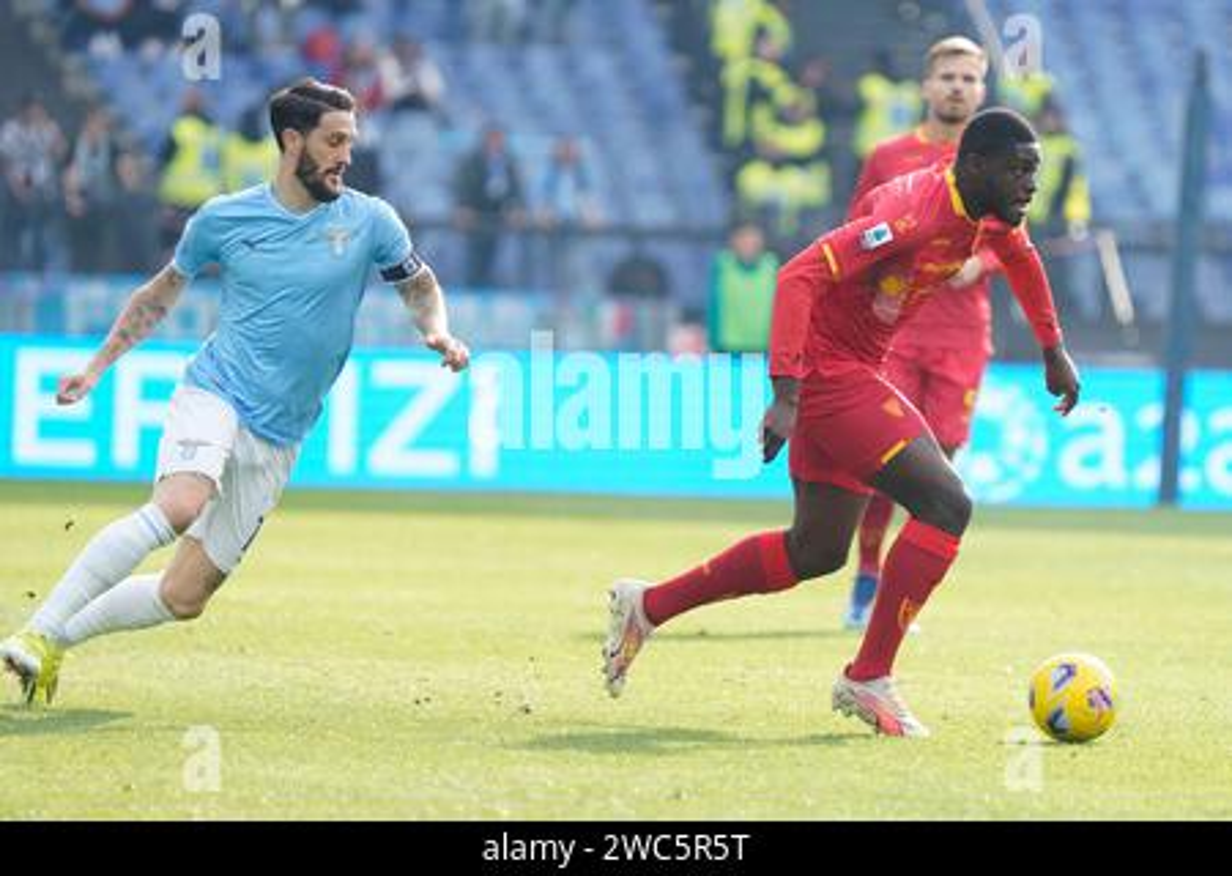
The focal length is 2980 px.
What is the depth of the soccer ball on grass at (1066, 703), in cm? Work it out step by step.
Opposite edges: (1027, 699), (1117, 699)
Real size ≈ 28.2 cm
Apparent size = 1117 - 1027 = 90 px
Depth = focal length * real size / apparent size = 2980 * 28.2 / 90 = 933.7 cm
